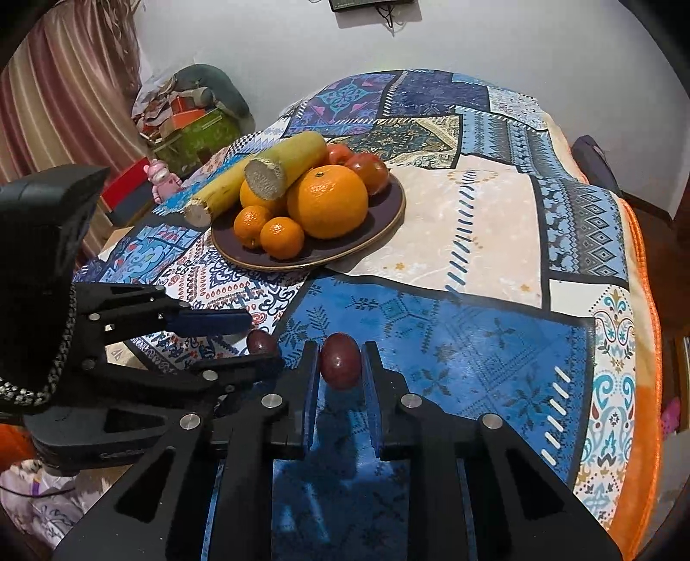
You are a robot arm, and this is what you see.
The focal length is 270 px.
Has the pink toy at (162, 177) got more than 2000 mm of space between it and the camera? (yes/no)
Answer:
no
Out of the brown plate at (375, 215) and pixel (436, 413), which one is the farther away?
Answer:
brown plate at (375, 215)
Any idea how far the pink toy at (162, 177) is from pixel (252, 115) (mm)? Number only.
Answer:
919
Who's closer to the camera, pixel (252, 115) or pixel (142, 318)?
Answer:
pixel (142, 318)
